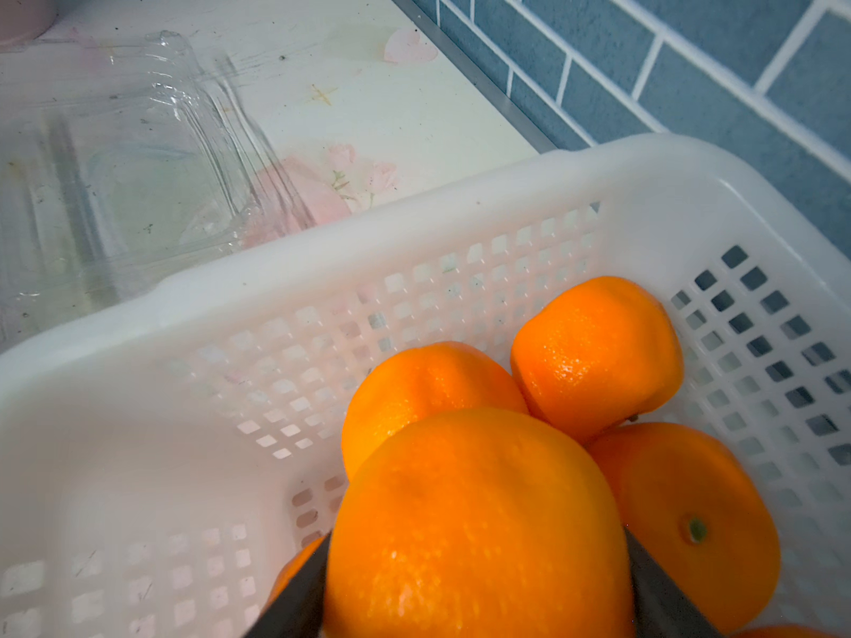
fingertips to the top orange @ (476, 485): 32 millimeters.
